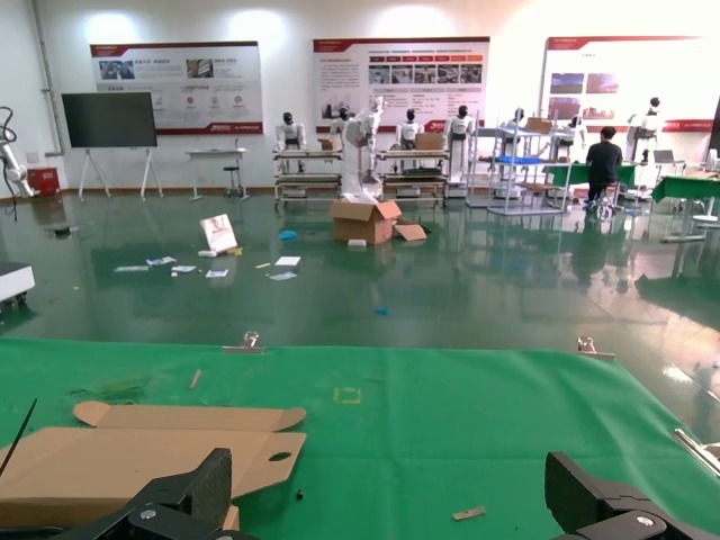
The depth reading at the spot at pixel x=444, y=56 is 681.8 cm.
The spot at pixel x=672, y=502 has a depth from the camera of 44.3 cm.
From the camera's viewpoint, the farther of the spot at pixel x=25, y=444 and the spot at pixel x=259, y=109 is the spot at pixel x=259, y=109.
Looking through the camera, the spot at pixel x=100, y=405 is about 59.6 cm away.
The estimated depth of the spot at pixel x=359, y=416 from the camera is 58.3 cm.
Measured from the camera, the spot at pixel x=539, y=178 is 656.8 cm away.
